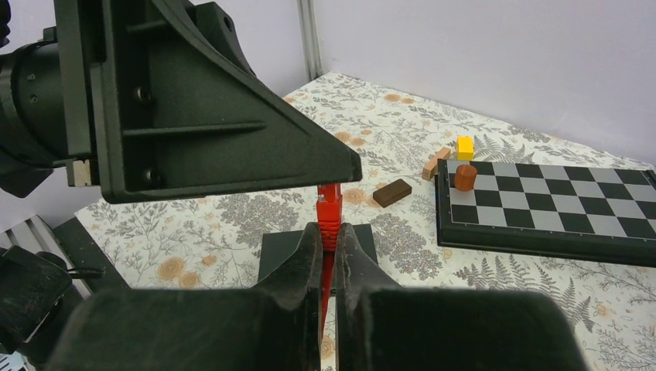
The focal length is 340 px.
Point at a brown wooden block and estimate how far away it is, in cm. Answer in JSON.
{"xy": [397, 189], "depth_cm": 55.1}
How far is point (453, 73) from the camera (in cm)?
71.6
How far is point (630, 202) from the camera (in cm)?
46.0
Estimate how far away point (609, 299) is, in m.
0.400
